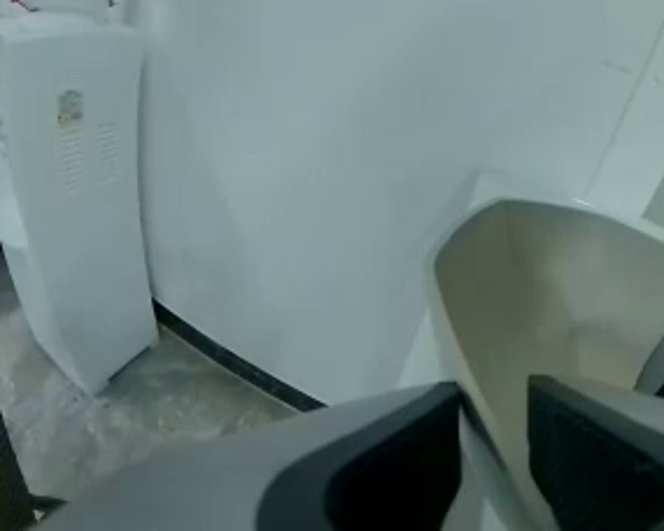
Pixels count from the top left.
Compute the depth of the spot at pixel (227, 182) in camera coordinates. Reply in plain English. Its depth is about 73.2 cm.
I need to know if the spot at pixel (252, 294) is closer than 100 cm to the camera. Yes.
How far back from the lens is the spot at pixel (495, 313)? Reply in plain English. Approximately 20.6 cm.
Estimate depth: the spot at pixel (220, 238). Reply in plain English. Depth: 81.8 cm.
How far is the spot at pixel (210, 185) from the spot at pixel (495, 313)? Reply in plain English. Approximately 68.3 cm.
